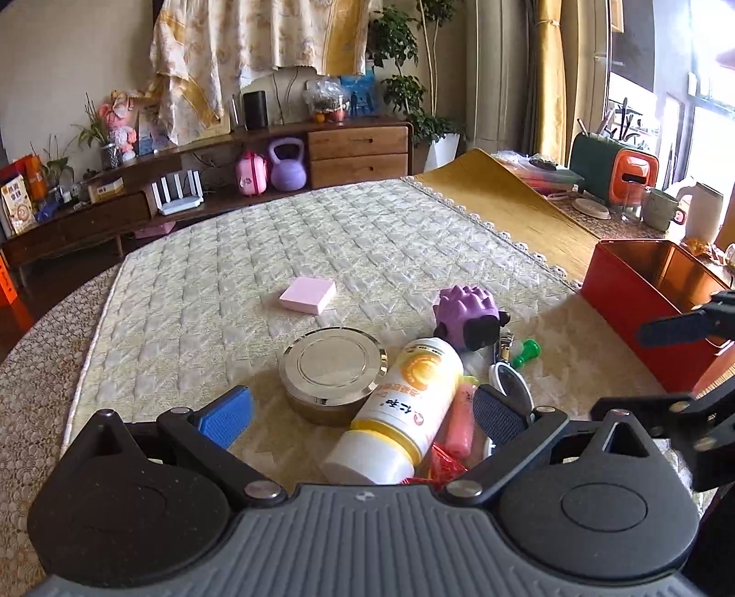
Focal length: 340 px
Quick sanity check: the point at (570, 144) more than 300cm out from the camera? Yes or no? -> no
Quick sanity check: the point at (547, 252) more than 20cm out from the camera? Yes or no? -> yes
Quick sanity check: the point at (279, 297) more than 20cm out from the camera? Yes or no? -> yes
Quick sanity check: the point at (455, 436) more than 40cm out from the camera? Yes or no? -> no
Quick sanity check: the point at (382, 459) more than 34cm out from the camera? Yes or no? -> no
